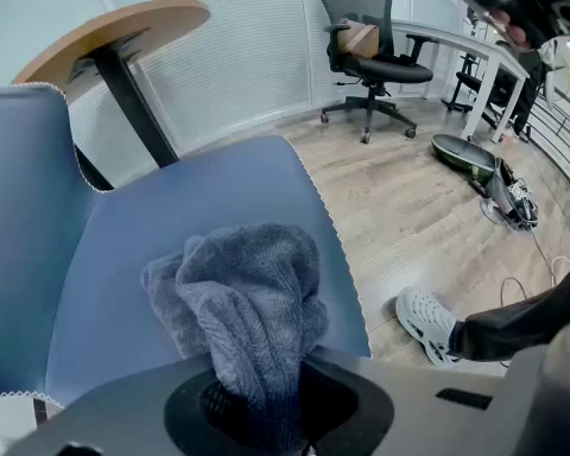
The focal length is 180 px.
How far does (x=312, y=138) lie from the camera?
1.082 metres

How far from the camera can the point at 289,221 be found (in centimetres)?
16.4

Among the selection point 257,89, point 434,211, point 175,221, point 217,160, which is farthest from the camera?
point 257,89

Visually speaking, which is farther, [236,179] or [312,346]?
[236,179]

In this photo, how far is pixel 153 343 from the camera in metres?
0.103

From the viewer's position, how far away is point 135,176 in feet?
3.588

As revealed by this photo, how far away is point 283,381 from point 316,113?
161.3 cm

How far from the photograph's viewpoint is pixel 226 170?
234 millimetres

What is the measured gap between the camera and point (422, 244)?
0.601 m

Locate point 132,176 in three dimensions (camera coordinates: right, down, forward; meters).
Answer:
(-1.124, -0.432, 1.077)

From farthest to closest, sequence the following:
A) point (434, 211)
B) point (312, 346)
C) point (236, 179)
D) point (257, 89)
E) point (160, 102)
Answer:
point (257, 89)
point (160, 102)
point (434, 211)
point (236, 179)
point (312, 346)

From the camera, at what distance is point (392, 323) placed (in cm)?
45.9

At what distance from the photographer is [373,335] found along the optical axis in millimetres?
445

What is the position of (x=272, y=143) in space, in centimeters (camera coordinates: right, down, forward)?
(-1.7, -12.9, 26.5)

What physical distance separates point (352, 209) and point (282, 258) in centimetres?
67.9

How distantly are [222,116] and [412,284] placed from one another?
144.8 cm

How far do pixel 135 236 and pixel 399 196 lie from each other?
35.70 inches

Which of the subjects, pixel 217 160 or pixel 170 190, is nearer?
pixel 170 190

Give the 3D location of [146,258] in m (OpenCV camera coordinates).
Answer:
(-0.147, 0.028, 0.157)

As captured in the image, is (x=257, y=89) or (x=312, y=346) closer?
(x=312, y=346)

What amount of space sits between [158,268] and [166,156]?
626 mm

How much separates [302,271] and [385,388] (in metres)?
0.074

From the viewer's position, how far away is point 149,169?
3.671 ft
